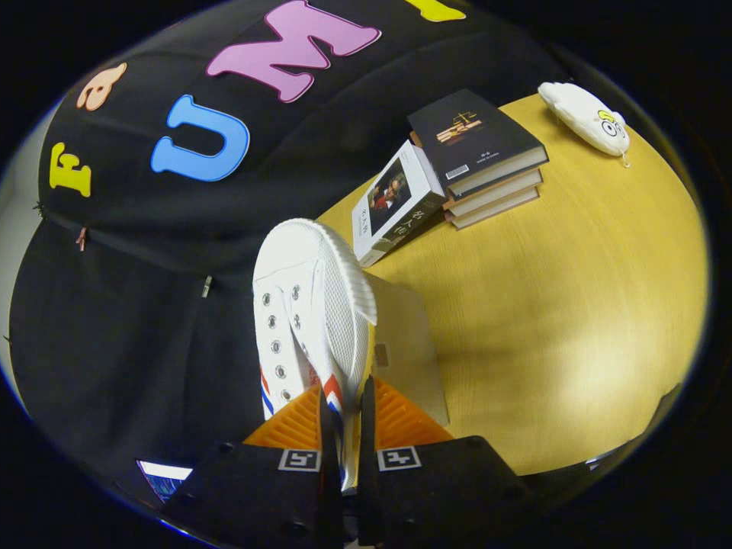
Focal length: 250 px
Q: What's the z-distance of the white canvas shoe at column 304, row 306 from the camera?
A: 133 mm
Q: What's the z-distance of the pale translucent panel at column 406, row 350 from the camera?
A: 325 mm
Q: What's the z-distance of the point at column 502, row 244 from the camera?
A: 362 mm
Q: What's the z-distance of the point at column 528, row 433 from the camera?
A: 226 mm
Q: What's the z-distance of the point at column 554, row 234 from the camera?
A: 298 mm
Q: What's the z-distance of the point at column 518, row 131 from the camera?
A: 252 mm
